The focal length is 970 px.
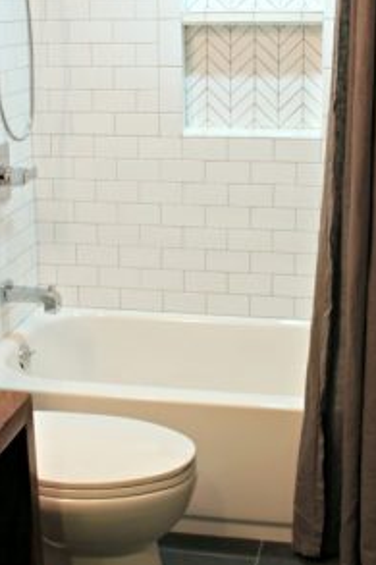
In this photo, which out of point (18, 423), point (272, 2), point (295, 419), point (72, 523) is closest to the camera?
point (18, 423)

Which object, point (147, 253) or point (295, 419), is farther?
point (147, 253)

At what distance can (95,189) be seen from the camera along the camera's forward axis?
3.47m

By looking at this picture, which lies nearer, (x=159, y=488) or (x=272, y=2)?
(x=159, y=488)

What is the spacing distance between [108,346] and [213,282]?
44 centimetres

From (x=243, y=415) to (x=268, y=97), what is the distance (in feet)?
3.96

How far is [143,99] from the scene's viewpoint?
3335 mm

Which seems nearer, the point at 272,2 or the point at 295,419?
the point at 295,419

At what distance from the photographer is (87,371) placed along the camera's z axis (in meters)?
3.47

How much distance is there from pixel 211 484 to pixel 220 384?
0.70m

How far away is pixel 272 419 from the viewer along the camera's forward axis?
8.82 feet

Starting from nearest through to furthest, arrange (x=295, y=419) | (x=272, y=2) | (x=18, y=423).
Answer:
(x=18, y=423) < (x=295, y=419) < (x=272, y=2)

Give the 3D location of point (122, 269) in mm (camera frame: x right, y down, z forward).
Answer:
(-238, -49, 3524)

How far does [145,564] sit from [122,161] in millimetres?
1527

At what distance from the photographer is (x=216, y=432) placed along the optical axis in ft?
8.93

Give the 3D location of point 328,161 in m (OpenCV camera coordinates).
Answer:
(0.36, -0.31, 2.47)

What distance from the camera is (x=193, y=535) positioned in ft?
9.32

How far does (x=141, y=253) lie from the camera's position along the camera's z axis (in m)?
3.49

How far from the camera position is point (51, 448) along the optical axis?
2.33 metres

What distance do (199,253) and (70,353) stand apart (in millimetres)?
580

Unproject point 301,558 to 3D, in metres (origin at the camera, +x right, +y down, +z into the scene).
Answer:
(0.32, 0.77, 2.72)

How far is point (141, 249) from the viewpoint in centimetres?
349

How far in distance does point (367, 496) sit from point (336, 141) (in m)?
0.93
